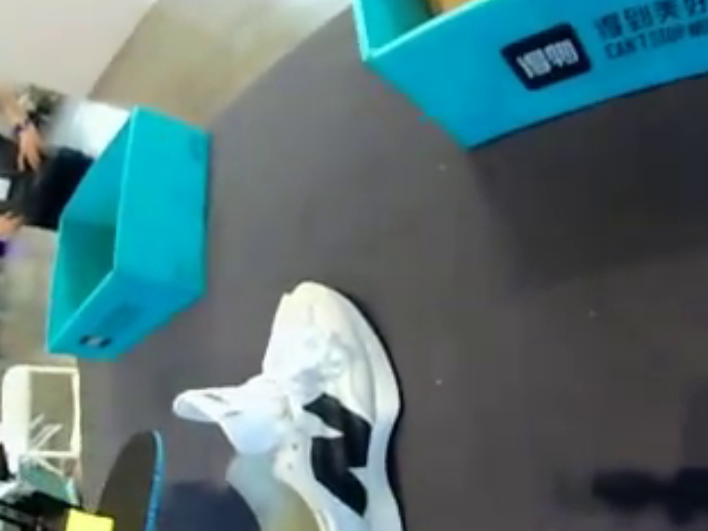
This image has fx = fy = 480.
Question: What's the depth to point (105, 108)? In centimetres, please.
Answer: 472.0 cm

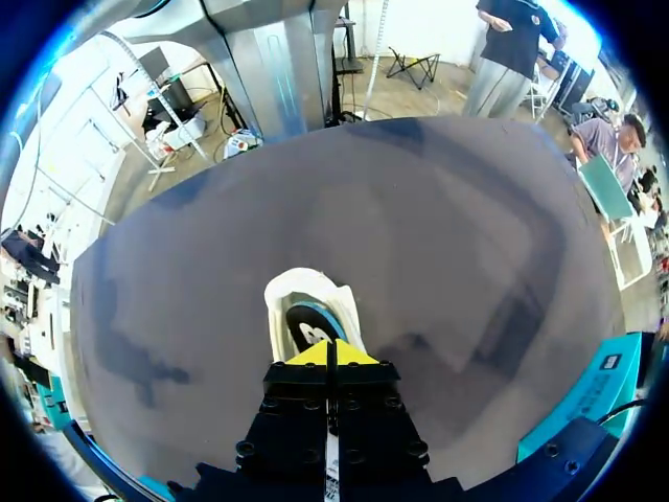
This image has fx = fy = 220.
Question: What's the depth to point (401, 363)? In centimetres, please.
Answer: 23.5 cm

